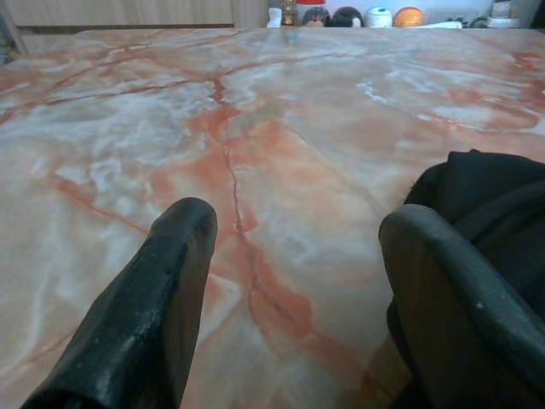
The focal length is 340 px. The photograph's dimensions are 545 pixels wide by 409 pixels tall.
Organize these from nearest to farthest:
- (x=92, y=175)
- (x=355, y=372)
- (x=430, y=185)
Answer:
(x=355, y=372), (x=430, y=185), (x=92, y=175)

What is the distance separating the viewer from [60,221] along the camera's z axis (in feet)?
0.656

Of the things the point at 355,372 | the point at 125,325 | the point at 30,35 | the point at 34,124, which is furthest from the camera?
the point at 30,35

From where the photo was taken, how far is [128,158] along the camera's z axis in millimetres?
256

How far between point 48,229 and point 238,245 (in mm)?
111

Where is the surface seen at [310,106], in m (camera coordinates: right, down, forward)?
(0.037, -0.094, 0.329)

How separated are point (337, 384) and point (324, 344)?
0.016m

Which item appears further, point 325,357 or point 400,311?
point 325,357

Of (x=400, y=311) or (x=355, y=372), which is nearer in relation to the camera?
(x=400, y=311)

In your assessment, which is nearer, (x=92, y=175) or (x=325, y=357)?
(x=325, y=357)

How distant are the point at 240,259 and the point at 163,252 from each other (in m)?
0.107

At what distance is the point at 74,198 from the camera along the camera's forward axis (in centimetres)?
21.7

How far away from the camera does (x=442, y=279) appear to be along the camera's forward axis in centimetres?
7.1

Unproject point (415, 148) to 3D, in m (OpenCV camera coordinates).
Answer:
(0.111, -0.044, 0.266)

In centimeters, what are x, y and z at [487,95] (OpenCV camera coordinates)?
(22.4, -11.4, 35.5)

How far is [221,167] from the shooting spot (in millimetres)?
241

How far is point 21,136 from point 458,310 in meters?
0.345

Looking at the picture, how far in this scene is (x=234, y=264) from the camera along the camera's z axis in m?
0.170

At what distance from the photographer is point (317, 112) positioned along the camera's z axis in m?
0.320

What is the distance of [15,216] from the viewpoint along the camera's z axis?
8.02 inches

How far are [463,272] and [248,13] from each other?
1168 mm

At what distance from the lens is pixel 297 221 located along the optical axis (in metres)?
0.196

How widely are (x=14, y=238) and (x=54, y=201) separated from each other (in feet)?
0.111
